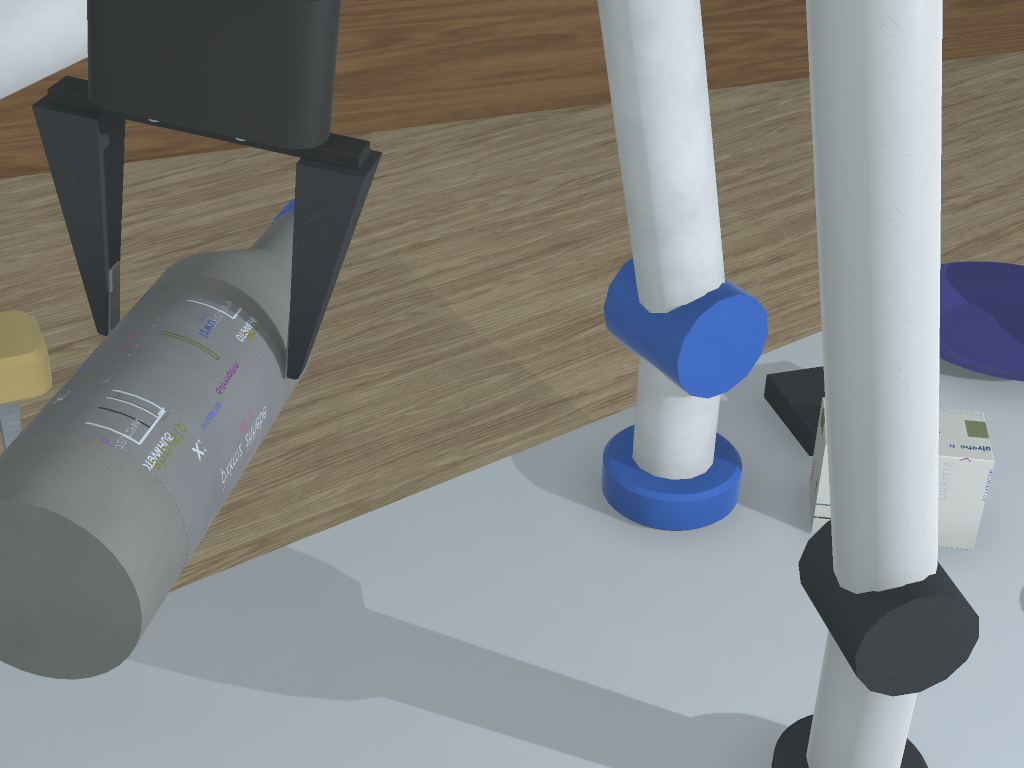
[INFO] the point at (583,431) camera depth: 1.19 m
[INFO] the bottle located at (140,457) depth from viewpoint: 0.49 m
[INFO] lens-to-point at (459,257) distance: 2.93 m
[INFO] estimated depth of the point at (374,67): 3.40 m
